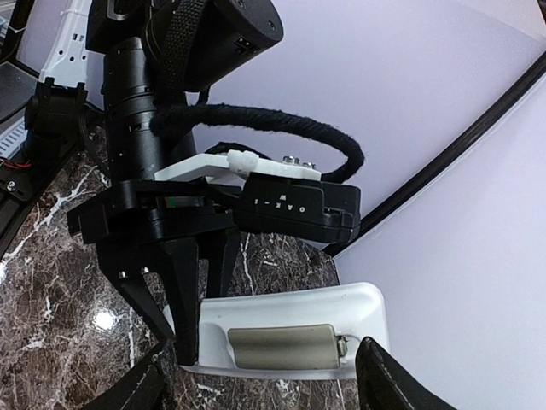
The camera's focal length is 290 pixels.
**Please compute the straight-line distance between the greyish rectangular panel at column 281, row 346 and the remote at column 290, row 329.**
Approx. 10mm.

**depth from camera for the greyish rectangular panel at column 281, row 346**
Approx. 126mm.

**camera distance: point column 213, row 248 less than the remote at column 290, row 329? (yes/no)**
No.

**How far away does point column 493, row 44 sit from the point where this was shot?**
Approx. 481mm.

